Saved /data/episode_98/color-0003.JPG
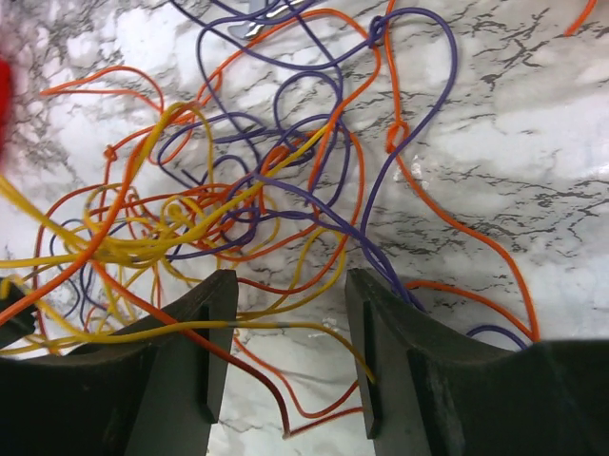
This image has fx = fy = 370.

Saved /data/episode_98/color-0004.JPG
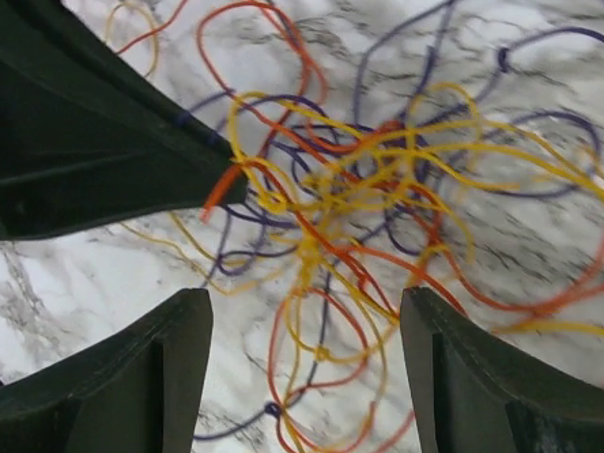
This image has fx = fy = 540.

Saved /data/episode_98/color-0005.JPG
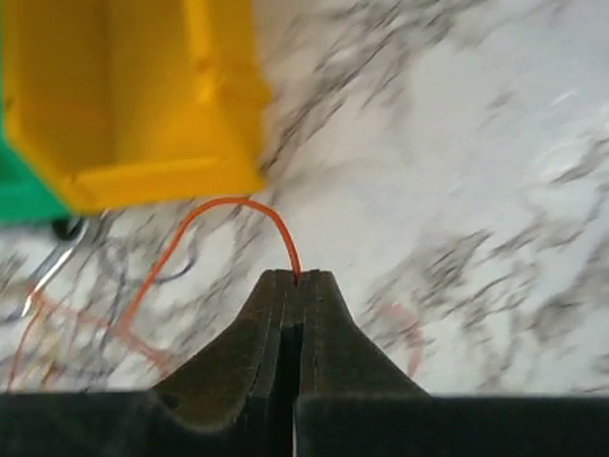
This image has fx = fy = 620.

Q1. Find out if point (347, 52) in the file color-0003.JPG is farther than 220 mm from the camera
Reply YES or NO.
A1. NO

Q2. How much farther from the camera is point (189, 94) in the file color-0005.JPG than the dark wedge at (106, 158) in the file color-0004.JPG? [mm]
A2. 196 mm

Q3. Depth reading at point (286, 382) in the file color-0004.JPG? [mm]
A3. 260 mm

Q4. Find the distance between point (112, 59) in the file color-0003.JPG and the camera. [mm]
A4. 232 mm

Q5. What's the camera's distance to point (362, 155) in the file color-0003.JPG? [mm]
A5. 149 mm

